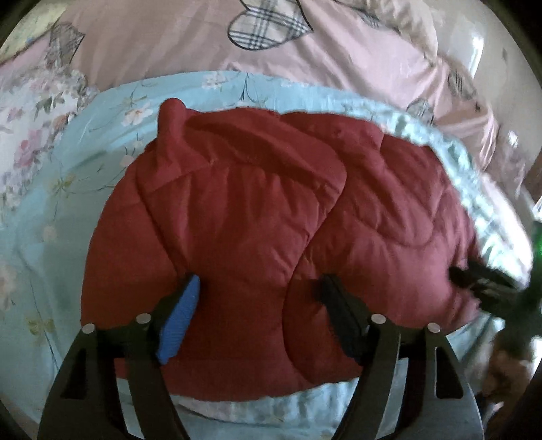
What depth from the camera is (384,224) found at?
13.9cm

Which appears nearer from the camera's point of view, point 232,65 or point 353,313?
point 353,313

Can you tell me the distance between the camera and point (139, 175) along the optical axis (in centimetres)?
14.3

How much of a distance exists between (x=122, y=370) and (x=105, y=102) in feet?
1.737

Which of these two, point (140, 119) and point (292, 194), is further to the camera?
point (140, 119)

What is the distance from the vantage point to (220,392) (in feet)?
0.283

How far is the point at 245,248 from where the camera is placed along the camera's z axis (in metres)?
0.120

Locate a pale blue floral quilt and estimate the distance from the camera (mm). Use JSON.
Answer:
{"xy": [112, 142], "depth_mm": 284}

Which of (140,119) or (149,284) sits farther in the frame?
(140,119)

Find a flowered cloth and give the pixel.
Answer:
[34, 125]

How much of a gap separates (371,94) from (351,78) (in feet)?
0.283

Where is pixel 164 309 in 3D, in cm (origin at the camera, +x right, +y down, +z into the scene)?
(-4.1, 3.7, 7.6)

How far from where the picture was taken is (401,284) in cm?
11.5

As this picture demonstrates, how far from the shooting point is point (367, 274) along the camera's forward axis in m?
0.118

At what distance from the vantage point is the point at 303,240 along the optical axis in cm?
13.0

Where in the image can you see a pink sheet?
(169, 44)

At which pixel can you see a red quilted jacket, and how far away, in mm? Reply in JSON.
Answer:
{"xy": [257, 230], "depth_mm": 127}

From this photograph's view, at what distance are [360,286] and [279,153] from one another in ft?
0.382

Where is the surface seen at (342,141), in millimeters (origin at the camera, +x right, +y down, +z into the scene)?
(85, -85, 197)

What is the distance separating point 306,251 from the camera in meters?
0.127

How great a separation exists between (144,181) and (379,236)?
0.180 m
